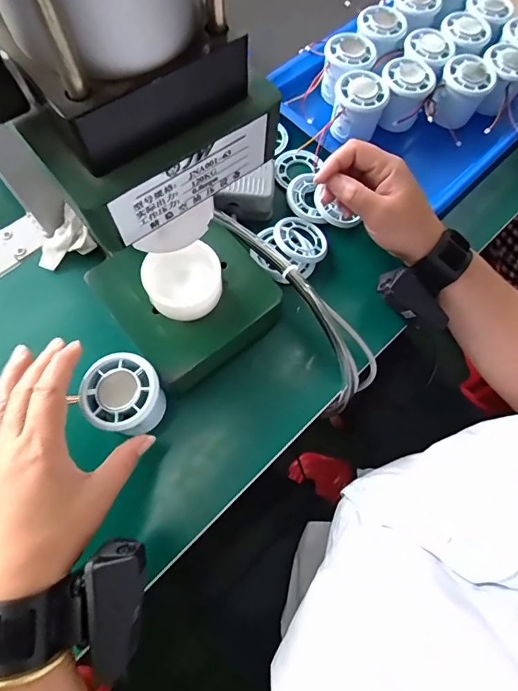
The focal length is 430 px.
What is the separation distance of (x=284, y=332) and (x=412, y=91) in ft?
0.978

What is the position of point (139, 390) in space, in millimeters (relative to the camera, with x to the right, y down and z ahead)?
(-87, 32, 319)

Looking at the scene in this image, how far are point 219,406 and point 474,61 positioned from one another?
0.471 metres

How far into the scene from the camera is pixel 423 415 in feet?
1.939

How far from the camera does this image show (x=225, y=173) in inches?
7.36

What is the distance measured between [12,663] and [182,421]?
0.199 metres

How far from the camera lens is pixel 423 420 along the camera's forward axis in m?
0.592

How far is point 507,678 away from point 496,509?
10.8cm

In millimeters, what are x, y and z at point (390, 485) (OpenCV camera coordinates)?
(112, 118, 370)

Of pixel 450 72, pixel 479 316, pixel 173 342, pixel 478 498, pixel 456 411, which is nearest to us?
pixel 478 498

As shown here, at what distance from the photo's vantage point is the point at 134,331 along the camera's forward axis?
344 mm

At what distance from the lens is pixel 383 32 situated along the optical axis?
466 millimetres

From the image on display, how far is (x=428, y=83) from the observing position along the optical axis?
1.456 feet

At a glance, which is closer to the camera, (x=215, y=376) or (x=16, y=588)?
(x=16, y=588)

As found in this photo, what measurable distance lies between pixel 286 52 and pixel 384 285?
0.705 m

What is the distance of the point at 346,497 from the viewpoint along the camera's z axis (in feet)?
1.265

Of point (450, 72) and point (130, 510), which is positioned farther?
point (450, 72)

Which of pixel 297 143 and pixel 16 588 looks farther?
pixel 297 143

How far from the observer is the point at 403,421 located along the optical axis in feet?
1.966

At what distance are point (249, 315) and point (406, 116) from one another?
1.017ft

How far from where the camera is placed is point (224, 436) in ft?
1.348

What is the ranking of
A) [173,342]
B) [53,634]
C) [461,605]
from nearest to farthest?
[461,605]
[53,634]
[173,342]

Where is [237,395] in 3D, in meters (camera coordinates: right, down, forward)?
(-0.021, 0.047, 0.418)
